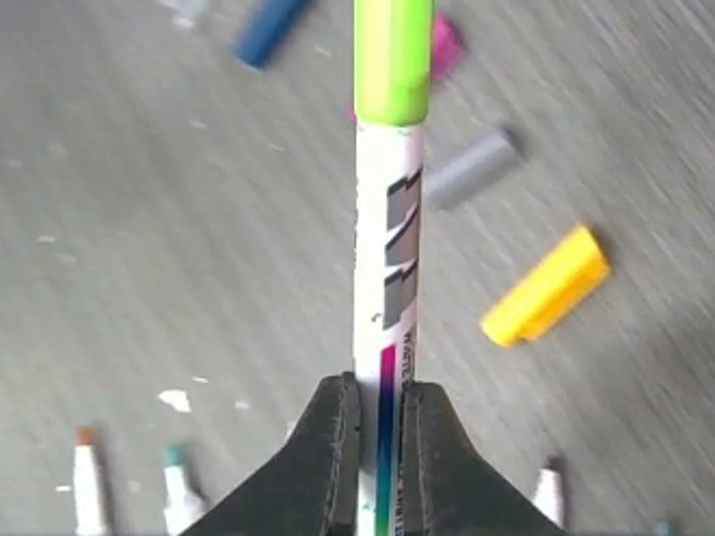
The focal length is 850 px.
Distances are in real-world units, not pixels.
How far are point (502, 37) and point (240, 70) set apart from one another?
0.092 metres

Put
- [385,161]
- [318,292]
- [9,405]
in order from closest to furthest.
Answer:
[385,161] → [318,292] → [9,405]

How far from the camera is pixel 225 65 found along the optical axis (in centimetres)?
29.8

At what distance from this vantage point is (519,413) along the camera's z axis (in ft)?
0.832

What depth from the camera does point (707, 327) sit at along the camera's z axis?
23.3cm

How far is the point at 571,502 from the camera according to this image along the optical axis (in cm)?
24.6

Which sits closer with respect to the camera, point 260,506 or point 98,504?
point 260,506

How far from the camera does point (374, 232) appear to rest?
0.430ft

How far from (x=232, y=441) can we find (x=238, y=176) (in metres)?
0.092

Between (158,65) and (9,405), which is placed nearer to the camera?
(158,65)

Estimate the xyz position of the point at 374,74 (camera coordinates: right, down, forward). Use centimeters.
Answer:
(0.3, -2.8, 12.4)

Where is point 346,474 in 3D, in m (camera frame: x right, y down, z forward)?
(-0.001, 0.025, 0.101)

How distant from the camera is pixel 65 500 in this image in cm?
32.3

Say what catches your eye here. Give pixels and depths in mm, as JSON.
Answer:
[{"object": "green-capped pen", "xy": [394, 202], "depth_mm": 129}]

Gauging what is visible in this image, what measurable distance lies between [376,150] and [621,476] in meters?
0.157

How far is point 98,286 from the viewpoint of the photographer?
31.8cm

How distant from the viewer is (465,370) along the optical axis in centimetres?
26.1

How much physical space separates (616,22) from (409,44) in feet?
0.484
